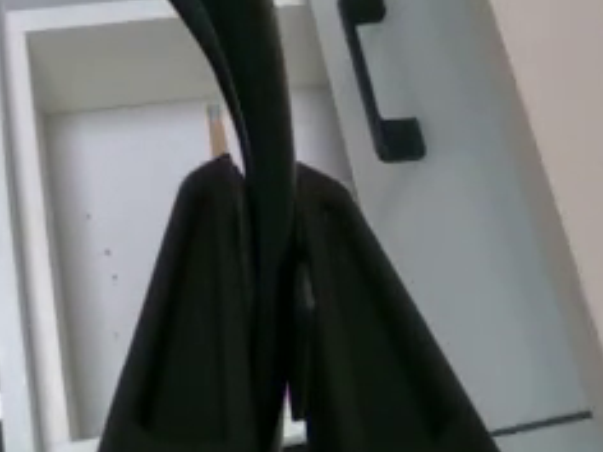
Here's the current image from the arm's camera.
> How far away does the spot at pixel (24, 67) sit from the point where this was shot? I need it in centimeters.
Approximately 57.2 cm.
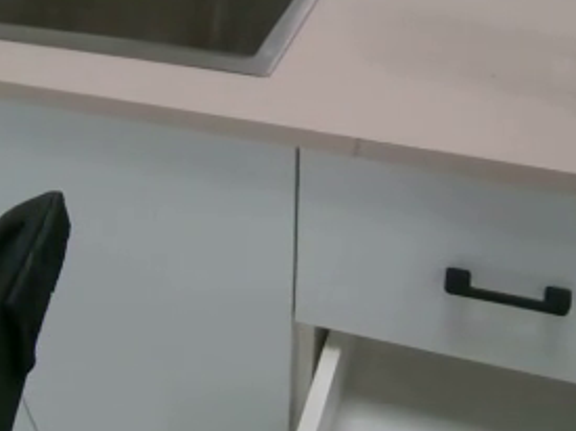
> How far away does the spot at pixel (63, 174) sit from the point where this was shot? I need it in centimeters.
Approximately 64.4 cm.
